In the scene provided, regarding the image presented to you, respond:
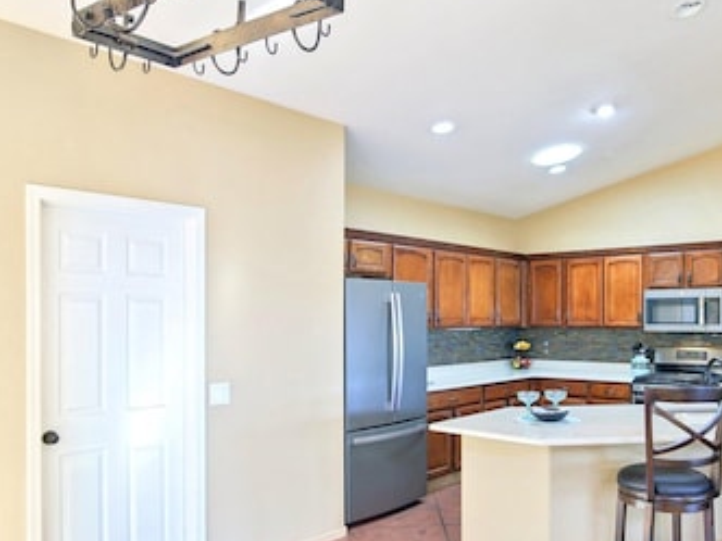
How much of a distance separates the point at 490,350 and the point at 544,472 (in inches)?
153

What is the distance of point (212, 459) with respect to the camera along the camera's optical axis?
393 cm

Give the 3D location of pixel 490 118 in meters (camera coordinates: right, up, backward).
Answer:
(0.96, 1.10, -4.86)

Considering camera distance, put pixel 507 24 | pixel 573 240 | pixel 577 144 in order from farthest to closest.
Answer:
pixel 573 240 → pixel 577 144 → pixel 507 24

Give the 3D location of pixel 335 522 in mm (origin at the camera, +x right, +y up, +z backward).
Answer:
(-161, -1745, -4531)

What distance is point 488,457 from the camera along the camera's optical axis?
3695mm

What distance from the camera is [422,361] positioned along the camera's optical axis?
17.4 ft

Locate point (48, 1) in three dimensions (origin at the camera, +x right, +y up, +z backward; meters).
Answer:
(-1.31, 1.15, -3.23)

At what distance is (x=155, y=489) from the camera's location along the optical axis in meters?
3.85

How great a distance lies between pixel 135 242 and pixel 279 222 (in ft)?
2.93

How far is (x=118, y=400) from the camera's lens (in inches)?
148

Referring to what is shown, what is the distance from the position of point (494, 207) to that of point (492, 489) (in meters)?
4.04

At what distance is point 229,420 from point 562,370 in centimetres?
432

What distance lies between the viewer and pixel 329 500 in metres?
4.50

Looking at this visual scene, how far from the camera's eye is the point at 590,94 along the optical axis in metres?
4.61

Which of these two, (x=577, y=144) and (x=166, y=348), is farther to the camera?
(x=577, y=144)

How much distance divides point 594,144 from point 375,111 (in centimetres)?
217

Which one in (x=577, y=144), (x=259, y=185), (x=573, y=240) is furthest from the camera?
(x=573, y=240)

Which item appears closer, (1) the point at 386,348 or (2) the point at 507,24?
(2) the point at 507,24

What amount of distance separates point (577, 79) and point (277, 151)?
6.59ft

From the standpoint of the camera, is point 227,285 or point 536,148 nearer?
point 227,285

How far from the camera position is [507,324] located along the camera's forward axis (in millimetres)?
7149

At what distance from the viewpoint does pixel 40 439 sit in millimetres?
3373
